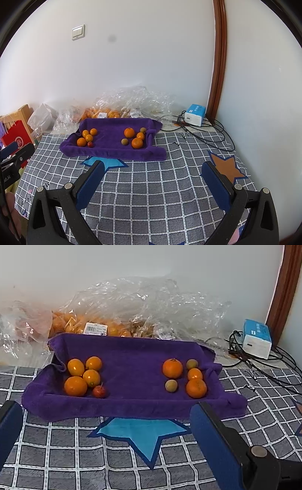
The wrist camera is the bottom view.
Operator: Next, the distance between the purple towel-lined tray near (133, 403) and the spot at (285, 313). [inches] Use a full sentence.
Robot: In the real scene, the purple towel-lined tray near (133, 403) and the spot at (285, 313) are separated by 26.8 in, point to point.
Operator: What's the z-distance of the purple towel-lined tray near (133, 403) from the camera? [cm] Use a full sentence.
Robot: The purple towel-lined tray near (133, 403) is at a depth of 37.1 cm.
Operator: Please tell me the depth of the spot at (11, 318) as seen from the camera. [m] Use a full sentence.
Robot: From the lens, the spot at (11, 318) is about 0.446 m away.
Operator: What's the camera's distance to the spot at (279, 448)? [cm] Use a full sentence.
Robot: The distance from the camera to the spot at (279, 448) is 37.0 cm.
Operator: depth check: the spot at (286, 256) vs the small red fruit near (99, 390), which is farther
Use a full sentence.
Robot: Of the spot at (286, 256) and the small red fruit near (99, 390), the one sitting further away is the spot at (286, 256).
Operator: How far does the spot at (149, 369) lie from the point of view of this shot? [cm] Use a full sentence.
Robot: The distance between the lens and the spot at (149, 369) is 50.4 cm.
